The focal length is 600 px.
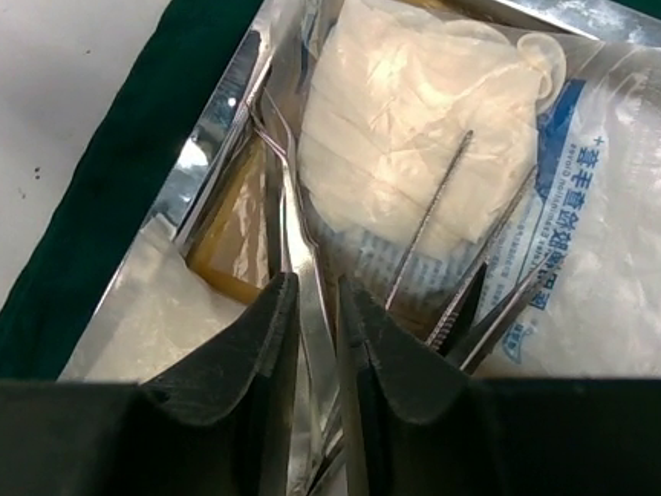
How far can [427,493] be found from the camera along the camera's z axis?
49 mm

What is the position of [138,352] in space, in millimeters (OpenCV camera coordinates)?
(-60, 33, 190)

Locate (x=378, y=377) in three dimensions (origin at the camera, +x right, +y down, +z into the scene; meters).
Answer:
(0.007, 0.017, 0.084)

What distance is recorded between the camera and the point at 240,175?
7.83 inches

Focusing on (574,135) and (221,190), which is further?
(221,190)

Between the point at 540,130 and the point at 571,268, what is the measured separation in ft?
0.12

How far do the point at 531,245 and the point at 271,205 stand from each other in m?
0.08

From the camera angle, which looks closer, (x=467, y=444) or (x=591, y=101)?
(x=467, y=444)

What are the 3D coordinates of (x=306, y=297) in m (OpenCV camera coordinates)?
(-0.007, 0.015, 0.187)

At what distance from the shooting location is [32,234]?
0.23 metres

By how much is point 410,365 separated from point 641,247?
0.10 metres

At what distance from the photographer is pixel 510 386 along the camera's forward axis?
3.4 cm

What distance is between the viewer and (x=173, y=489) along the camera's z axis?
0.168 feet

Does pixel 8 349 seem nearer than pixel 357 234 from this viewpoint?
No

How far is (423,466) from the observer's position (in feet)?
0.16

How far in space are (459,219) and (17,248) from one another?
0.564 feet

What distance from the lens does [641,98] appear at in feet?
0.50

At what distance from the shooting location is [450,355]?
0.571 feet

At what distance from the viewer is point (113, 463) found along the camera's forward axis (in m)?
0.04

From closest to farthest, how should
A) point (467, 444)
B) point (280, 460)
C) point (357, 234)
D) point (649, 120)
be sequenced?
point (467, 444)
point (280, 460)
point (649, 120)
point (357, 234)

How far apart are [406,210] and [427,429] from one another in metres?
0.13

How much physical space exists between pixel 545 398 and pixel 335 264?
0.508 feet

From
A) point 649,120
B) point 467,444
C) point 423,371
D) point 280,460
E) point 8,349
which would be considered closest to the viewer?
point 467,444
